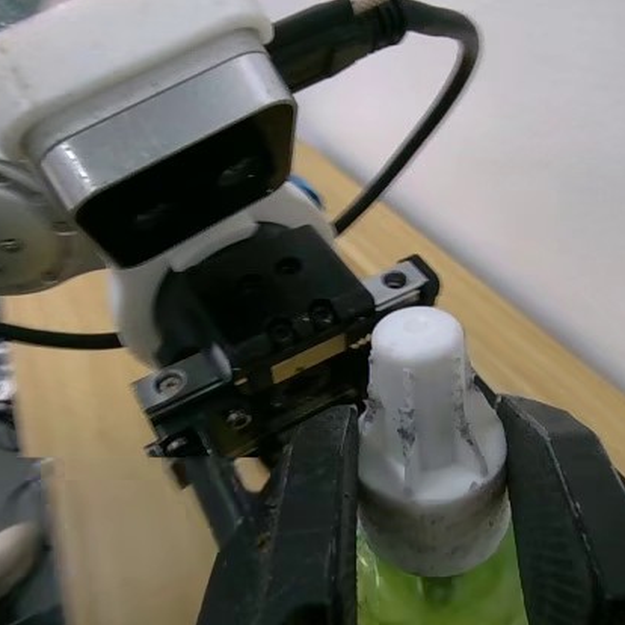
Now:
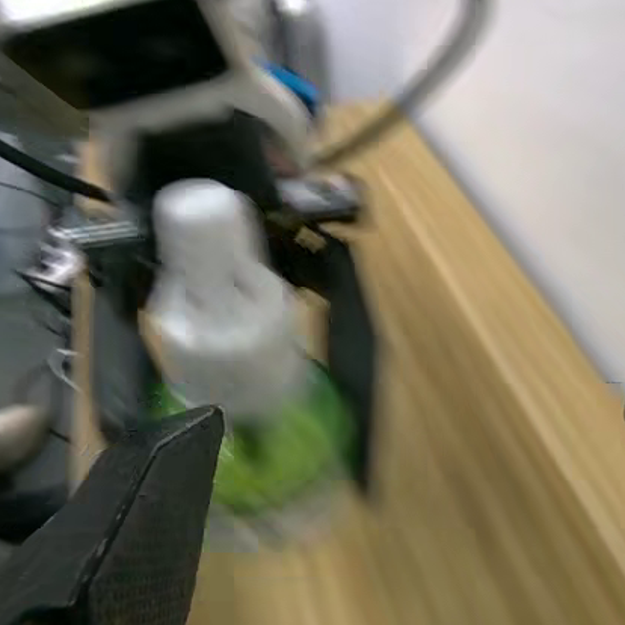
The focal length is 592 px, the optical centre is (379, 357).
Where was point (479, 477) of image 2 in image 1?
hidden
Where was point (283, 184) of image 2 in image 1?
moved
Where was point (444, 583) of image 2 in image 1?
hidden
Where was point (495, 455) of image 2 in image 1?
hidden
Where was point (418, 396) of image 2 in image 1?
hidden
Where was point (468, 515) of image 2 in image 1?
hidden
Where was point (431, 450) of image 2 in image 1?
hidden
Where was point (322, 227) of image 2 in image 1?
moved
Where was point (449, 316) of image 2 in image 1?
hidden
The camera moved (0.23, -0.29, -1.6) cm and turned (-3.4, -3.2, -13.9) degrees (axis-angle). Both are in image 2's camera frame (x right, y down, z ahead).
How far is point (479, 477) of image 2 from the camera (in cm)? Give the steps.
In image 1: hidden, so can't triangulate
Depth by eye ≈ 32.5 cm
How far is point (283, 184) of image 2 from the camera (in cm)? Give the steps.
In image 1: it moved, so can't triangulate
Depth by eye ≈ 17.1 cm
